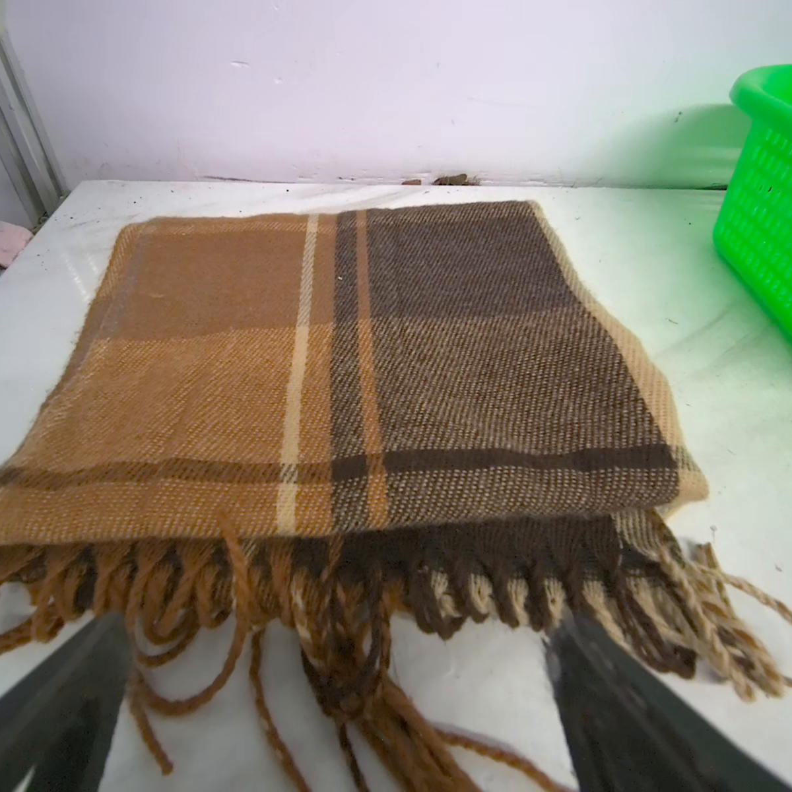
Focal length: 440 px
Is the brown checked scarf seen at (x=354, y=424) inside 0.07 m of the manipulator's finger tips? -> nope
